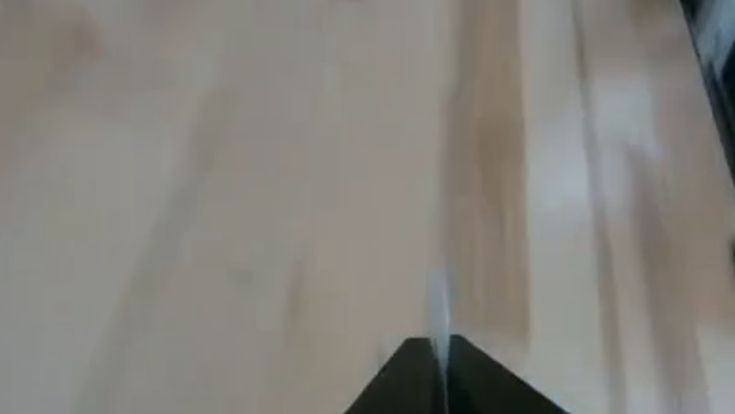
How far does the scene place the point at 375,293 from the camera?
0.661 ft

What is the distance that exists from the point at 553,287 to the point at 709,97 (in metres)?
0.226

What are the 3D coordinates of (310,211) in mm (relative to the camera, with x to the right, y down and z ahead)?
(-19, 2, 210)

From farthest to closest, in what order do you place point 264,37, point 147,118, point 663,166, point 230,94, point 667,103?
point 667,103, point 663,166, point 264,37, point 230,94, point 147,118

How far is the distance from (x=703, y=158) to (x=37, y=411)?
33.7 cm

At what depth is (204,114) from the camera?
0.214 meters

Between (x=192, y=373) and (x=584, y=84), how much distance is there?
25.3cm

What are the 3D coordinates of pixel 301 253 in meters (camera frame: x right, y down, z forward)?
(-0.021, 0.015, 0.199)

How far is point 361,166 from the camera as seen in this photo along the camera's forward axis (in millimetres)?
231

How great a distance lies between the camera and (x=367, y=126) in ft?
0.799

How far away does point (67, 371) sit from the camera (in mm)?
152

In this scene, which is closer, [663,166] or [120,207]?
[120,207]

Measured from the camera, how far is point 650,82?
0.359 metres

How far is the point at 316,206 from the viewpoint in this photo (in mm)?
212

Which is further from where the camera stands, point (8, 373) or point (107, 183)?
point (107, 183)

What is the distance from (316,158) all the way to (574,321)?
0.378ft

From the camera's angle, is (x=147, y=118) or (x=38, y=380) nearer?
(x=38, y=380)

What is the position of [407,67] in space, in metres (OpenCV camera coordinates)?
(0.018, -0.061, 0.274)

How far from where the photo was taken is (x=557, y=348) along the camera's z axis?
0.220m

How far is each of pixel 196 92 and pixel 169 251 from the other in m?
0.065

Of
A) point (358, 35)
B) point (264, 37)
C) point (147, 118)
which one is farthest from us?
point (358, 35)

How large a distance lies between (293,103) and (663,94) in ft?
0.778

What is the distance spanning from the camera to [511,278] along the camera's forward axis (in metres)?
0.230
